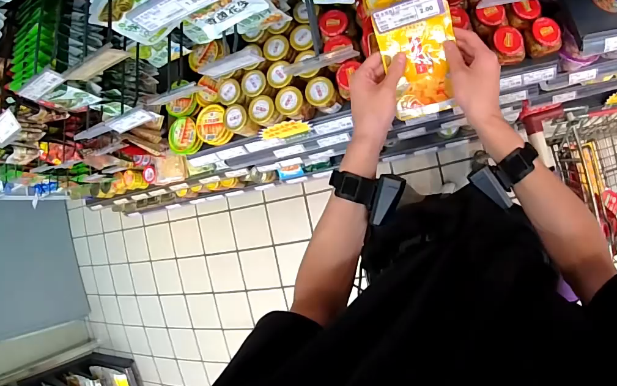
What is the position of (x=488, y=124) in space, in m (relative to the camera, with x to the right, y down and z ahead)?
(0.231, -0.084, 0.442)

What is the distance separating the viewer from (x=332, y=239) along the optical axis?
0.49m

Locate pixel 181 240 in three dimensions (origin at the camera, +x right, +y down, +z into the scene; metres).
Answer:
(-0.697, 0.270, 1.987)

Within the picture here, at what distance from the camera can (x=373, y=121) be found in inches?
19.32

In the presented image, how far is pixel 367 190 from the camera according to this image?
1.643 feet

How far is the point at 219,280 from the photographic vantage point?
1.87 meters

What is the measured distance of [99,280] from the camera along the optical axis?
218.5cm

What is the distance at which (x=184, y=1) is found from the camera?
0.35 metres

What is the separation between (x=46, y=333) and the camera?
188.9 cm

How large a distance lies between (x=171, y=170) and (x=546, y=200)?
1.35 meters

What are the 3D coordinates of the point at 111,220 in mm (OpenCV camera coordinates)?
(-1220, 189, 2126)

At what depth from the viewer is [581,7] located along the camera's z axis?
1.777ft

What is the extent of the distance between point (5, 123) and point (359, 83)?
56.1 cm

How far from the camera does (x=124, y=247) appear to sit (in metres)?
2.10
